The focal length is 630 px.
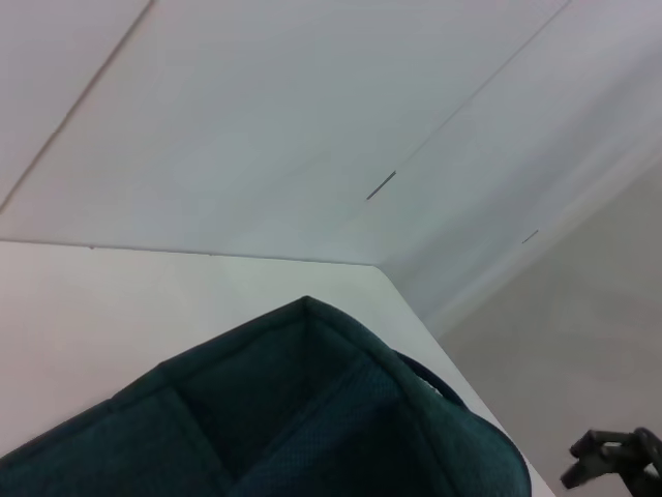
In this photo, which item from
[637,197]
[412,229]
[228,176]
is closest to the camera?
[228,176]

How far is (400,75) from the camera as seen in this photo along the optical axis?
0.52 meters

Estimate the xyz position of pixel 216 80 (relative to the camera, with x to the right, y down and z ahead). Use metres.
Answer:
(-0.067, -0.107, 0.396)

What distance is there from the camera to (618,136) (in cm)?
108.1

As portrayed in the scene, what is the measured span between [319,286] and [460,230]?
374 mm

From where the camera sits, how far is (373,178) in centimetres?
65.1

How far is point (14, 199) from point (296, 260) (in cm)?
36.7

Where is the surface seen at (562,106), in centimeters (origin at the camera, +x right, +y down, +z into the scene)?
(29.8, -18.2, 79.6)

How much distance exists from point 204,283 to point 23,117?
0.779 feet

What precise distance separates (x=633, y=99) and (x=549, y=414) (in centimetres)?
91.9

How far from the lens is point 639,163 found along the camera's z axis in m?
1.39

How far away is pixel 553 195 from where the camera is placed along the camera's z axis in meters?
1.16

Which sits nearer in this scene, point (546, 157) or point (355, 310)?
point (355, 310)

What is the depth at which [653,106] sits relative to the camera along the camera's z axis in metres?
1.05

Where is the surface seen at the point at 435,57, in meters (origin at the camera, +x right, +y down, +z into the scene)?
(0.092, -0.161, 0.524)

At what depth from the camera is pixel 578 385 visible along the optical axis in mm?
1577

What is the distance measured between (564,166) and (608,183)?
413 mm

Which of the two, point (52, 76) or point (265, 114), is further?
point (265, 114)

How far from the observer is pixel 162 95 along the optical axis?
1.249ft

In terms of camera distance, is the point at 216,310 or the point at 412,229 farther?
the point at 412,229

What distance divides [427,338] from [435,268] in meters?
0.28

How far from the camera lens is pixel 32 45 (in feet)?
1.00

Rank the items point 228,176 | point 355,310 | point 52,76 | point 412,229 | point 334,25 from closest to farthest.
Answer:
point 52,76 < point 334,25 < point 228,176 < point 355,310 < point 412,229
